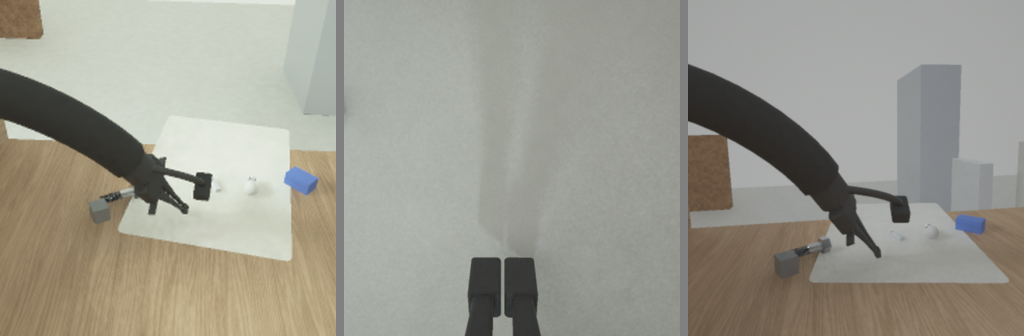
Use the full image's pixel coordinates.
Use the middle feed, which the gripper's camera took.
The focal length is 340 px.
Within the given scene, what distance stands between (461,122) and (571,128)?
42 millimetres

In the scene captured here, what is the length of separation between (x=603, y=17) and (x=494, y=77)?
3.9 cm

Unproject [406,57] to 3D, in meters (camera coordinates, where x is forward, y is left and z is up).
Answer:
(0.136, 0.043, 0.045)

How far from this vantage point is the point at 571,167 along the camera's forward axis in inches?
4.28

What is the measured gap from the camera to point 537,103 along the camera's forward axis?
113mm

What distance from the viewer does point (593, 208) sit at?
0.106 m

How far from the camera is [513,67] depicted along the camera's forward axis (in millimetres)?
116

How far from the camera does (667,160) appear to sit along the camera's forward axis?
0.320ft

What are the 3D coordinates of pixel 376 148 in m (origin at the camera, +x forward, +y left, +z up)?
(0.143, 0.058, 0.009)

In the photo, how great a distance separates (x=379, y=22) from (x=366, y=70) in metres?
0.021

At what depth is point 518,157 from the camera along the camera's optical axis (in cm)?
11.6

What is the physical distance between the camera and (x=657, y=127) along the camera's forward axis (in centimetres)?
9.8

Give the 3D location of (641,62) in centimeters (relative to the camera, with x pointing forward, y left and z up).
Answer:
(10.0, -3.7, 3.0)

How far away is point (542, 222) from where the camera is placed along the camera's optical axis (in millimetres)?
113

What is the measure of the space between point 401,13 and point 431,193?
75mm

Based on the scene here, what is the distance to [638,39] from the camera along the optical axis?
3.94 inches
